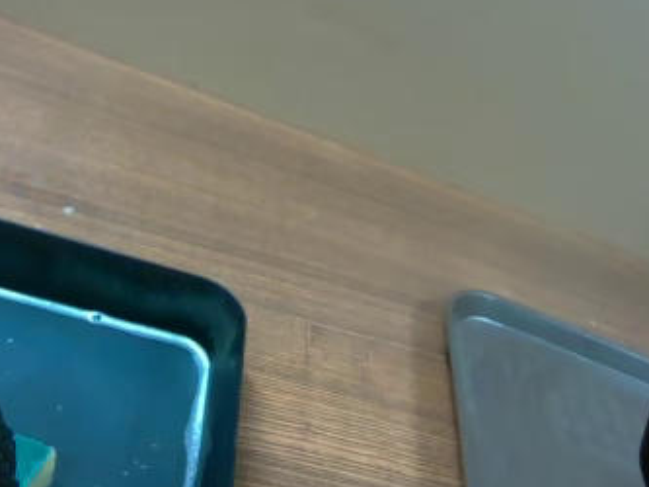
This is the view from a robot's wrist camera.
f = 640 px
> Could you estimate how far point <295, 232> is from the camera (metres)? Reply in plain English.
The camera is separated from point <295, 232> by 0.466 m.
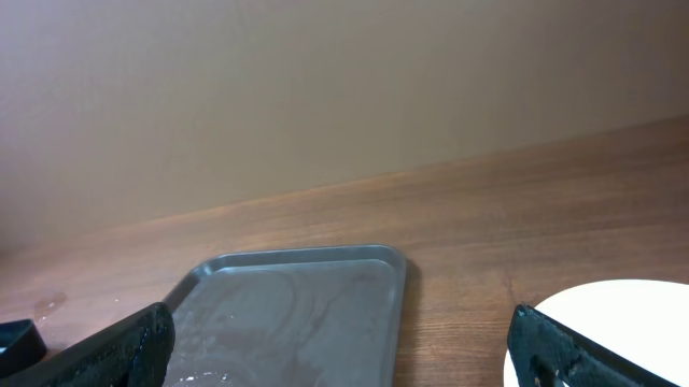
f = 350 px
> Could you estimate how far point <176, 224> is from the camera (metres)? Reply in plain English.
The camera is separated from point <176, 224> by 0.677 m.
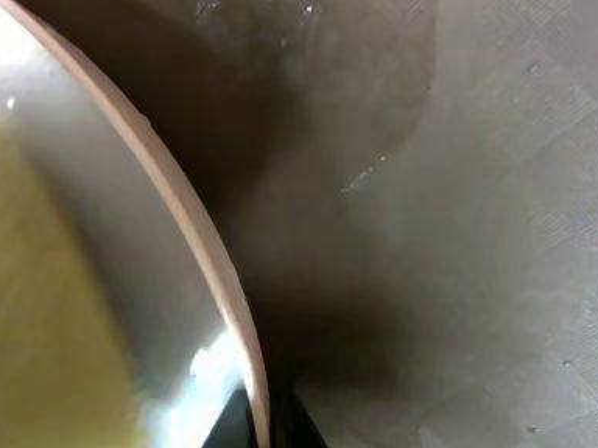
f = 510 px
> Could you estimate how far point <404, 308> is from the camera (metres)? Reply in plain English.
The camera is separated from point <404, 308> by 0.084 m.
